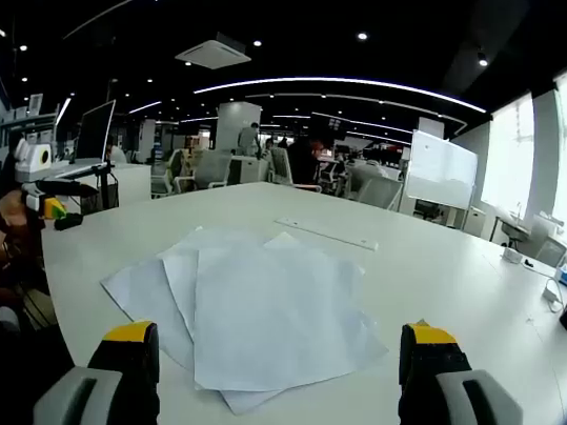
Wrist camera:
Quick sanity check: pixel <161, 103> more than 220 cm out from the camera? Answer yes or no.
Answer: Yes.
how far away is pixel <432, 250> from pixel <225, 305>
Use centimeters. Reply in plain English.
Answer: It's about 61.4 cm.
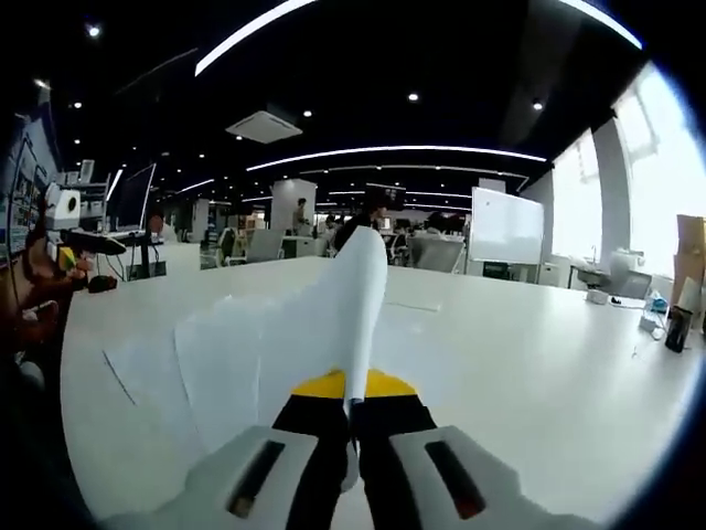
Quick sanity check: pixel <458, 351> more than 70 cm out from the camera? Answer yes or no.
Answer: No.
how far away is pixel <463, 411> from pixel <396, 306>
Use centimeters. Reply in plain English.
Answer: It's about 32.1 cm.
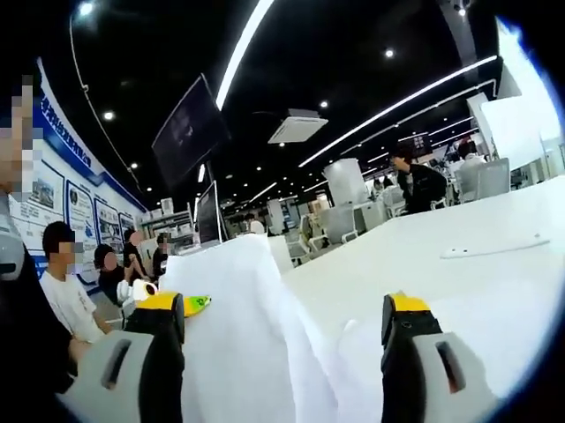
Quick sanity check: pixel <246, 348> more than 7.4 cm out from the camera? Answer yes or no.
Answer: Yes.
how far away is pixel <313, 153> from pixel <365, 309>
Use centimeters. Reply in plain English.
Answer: It's about 491.7 cm.
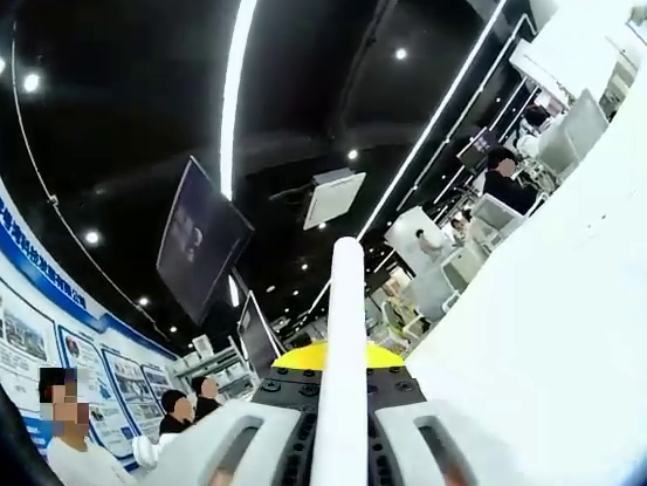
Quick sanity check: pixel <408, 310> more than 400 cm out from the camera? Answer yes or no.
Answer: No.
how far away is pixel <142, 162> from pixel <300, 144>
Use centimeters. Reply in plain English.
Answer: It's about 185.1 cm.
